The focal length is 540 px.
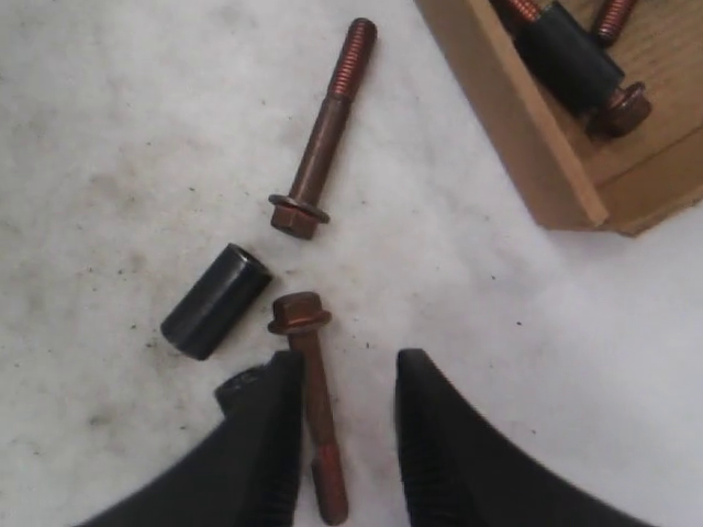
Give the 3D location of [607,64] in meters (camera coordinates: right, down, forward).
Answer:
(0.082, -0.056, 0.173)

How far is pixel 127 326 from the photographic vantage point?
17.3 centimetres

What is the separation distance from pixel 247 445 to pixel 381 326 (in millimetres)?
107

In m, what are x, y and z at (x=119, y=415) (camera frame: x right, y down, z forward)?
(-0.074, 0.057, 0.173)

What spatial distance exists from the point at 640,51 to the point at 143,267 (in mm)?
186

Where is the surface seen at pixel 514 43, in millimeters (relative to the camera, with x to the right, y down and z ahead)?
(55, -66, 184)

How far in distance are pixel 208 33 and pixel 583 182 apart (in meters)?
0.12

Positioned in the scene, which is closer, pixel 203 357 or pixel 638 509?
pixel 203 357

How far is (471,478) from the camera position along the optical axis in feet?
0.23

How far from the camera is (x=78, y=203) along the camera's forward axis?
172 mm

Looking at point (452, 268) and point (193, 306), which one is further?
point (452, 268)

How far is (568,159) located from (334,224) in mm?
75

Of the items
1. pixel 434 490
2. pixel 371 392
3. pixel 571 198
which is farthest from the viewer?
pixel 371 392

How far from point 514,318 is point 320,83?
4.11 inches

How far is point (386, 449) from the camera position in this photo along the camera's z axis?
18.2cm

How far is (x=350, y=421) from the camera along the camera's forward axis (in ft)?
0.59

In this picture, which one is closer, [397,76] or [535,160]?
[535,160]

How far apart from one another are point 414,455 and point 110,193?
12.7cm

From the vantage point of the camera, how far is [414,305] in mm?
184

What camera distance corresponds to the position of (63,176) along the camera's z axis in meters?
0.17

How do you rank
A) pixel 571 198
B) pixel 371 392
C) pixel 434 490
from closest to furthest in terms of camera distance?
pixel 434 490 < pixel 571 198 < pixel 371 392

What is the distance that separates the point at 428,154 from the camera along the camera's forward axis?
7.27 inches

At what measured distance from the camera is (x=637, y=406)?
0.631ft
